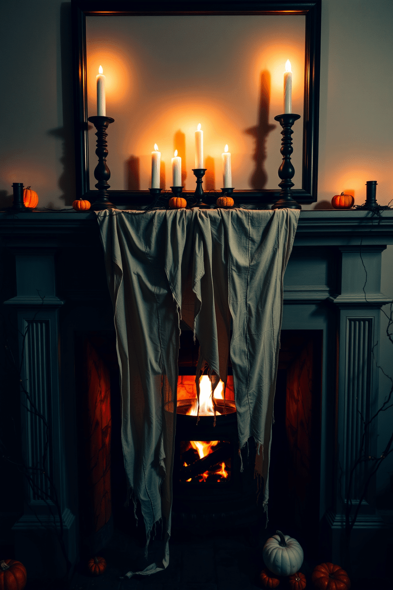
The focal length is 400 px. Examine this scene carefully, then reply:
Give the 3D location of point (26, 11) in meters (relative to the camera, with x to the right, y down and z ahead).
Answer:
(-0.71, -1.18, 1.69)

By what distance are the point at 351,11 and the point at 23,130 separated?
1471 millimetres

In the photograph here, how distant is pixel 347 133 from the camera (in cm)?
174

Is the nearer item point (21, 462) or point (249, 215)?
point (249, 215)

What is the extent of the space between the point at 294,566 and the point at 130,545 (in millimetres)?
717

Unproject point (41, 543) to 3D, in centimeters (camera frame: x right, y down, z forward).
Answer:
(-64, 102, 167)

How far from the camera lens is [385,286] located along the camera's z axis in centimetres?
180

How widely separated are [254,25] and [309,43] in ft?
0.79

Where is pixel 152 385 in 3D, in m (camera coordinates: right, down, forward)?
(-0.17, 0.34, 1.55)

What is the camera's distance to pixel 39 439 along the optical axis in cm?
167

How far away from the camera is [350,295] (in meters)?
1.61

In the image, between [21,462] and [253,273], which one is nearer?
[253,273]

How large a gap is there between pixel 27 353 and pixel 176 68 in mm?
1338

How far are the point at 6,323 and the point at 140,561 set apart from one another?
117cm

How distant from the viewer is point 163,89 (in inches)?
67.9

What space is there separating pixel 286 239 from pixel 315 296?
30 centimetres

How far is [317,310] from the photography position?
166 cm

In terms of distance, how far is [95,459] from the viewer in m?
1.76

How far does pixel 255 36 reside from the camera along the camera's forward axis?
170cm

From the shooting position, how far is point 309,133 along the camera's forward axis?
5.63 feet
